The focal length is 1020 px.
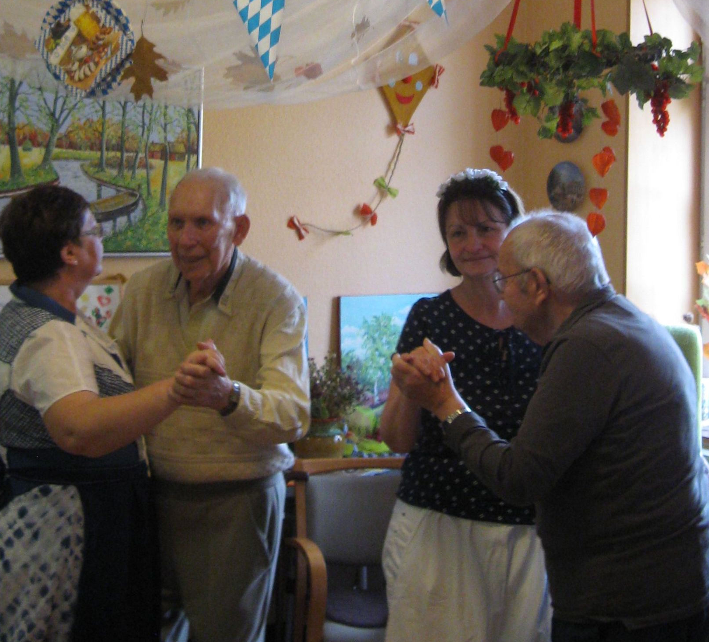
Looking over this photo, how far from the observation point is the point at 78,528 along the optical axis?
188cm

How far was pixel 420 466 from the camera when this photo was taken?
2.04 metres

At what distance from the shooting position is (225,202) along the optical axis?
2.14 metres

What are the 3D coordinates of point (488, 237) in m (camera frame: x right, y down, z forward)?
(0.28, -0.17, 2.13)

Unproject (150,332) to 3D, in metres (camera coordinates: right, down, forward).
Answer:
(-0.44, 0.03, 2.18)

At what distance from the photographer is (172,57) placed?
2.42 metres

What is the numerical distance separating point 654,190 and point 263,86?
1950 mm

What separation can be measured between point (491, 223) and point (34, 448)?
102 cm

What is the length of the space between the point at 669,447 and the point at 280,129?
2.40 metres

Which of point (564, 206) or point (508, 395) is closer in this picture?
point (508, 395)

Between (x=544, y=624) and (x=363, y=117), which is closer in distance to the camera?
(x=544, y=624)

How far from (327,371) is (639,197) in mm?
1339

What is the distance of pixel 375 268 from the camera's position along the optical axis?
13.1ft

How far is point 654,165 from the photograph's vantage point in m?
3.87

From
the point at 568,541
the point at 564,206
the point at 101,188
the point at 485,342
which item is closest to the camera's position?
the point at 568,541

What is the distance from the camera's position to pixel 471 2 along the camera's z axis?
2108 millimetres

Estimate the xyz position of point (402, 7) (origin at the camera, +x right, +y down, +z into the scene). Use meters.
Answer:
(0.10, -0.66, 2.18)

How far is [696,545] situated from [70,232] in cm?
127

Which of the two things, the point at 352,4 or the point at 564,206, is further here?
the point at 564,206

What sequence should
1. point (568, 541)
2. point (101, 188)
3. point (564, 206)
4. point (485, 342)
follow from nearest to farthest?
point (568, 541), point (485, 342), point (101, 188), point (564, 206)

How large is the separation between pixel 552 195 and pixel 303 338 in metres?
2.20

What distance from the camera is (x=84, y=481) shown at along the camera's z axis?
1.91 metres

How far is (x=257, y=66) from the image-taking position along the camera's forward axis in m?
2.42
